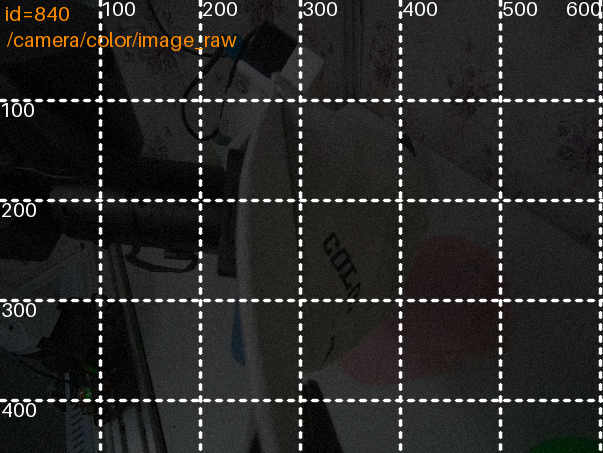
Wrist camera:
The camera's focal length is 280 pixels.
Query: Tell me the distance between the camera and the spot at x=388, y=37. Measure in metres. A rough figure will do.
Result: 0.68 metres
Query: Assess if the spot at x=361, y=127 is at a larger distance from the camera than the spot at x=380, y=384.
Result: No
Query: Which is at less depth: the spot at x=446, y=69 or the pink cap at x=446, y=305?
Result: The pink cap at x=446, y=305
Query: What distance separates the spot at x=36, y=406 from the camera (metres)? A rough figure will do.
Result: 0.46 metres
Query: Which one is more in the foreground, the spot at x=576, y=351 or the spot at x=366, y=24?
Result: The spot at x=576, y=351
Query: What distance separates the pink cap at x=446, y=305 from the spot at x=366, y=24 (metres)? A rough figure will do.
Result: 0.65 metres
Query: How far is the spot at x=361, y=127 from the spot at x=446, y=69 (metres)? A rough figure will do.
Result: 0.59 metres
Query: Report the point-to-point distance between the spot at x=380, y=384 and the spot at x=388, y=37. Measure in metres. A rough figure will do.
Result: 0.68 metres
